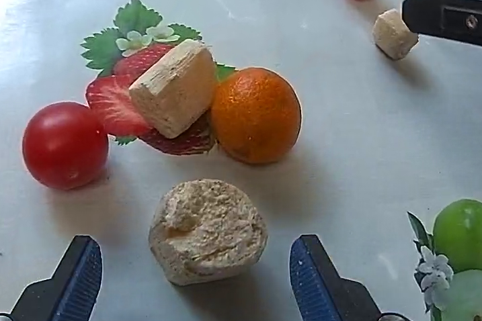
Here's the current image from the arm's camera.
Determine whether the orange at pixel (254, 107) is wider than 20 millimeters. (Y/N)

Y.

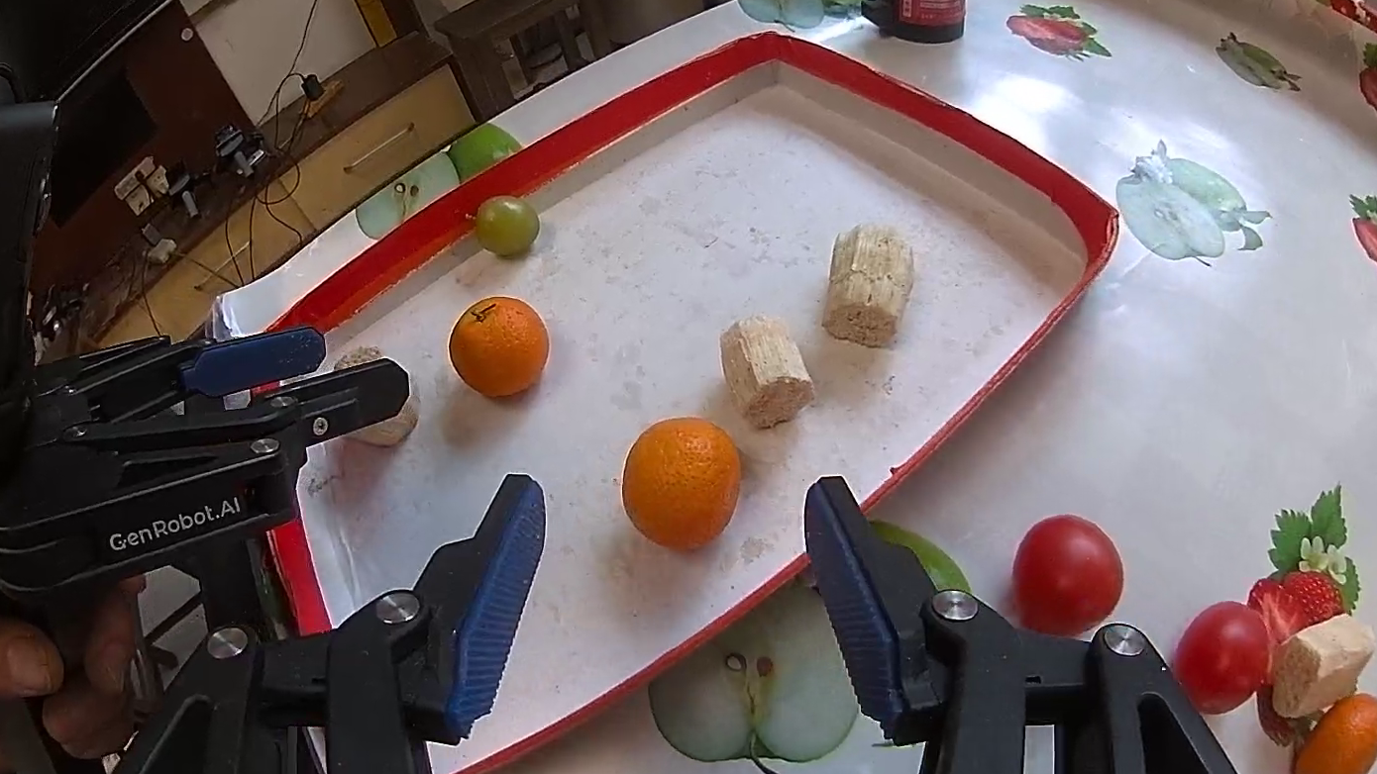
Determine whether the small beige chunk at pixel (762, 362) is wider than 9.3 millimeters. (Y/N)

Y.

